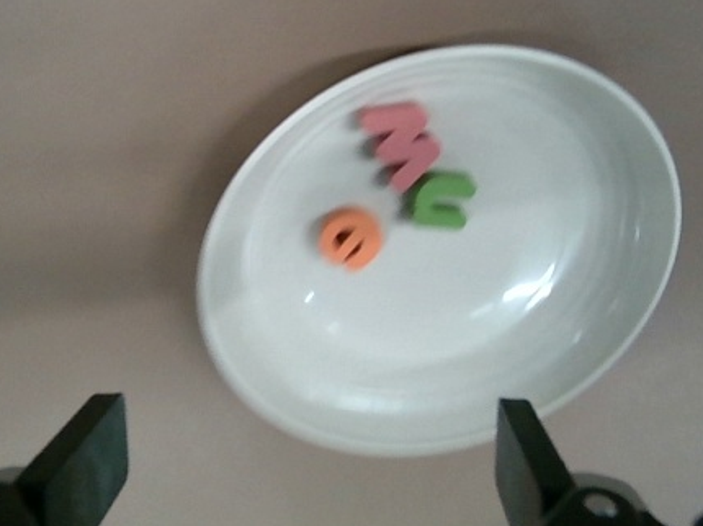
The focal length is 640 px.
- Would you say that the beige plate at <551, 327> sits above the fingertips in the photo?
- Yes.
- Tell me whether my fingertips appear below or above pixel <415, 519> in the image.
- The fingertips appear above pixel <415, 519> in the image.
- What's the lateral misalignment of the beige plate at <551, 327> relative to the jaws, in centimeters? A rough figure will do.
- Maybe 10 centimeters to the right.
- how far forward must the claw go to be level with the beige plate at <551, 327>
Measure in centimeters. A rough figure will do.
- I'd say 13 centimeters.
